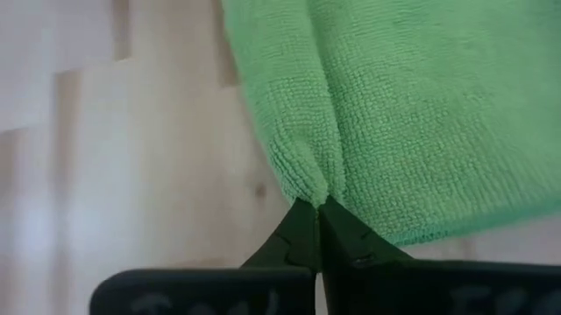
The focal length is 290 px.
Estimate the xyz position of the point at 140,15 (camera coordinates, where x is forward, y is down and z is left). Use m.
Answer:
(0.146, -0.075, 0.073)

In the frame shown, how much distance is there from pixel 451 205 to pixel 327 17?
99 mm

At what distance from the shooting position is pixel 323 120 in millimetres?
114

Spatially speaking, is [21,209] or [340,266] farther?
[21,209]

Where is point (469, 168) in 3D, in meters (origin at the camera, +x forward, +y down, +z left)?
(0.113, 0.004, -0.076)

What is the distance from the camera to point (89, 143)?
0.14 m

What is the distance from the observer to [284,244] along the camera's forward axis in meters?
0.07

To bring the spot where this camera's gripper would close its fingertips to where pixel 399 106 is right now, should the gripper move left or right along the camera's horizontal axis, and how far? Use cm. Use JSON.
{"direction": "right", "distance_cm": 4.0}

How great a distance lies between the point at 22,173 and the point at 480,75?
22.1 centimetres

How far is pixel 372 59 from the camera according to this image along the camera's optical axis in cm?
12.6

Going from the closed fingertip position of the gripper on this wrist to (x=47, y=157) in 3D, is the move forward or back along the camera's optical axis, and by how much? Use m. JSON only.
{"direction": "forward", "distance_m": 0.031}

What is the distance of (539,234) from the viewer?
11.8 centimetres

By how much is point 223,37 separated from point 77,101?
81mm

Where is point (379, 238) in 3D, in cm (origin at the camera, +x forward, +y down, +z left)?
(7.1, 2.0, -2.5)

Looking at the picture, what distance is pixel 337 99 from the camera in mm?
124

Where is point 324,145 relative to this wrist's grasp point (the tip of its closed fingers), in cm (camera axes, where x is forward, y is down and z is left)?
(0.3, -2.4, -0.7)

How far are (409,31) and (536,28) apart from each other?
0.188 feet

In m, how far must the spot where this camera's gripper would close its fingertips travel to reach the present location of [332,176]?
0.01

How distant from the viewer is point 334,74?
126mm

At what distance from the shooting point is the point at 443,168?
0.374 ft

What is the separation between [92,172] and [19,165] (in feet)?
0.13

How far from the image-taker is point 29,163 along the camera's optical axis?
14.0cm

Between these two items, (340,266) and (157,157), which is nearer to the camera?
(340,266)

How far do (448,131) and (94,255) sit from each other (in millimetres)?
164

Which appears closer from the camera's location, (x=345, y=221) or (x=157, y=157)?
(x=345, y=221)
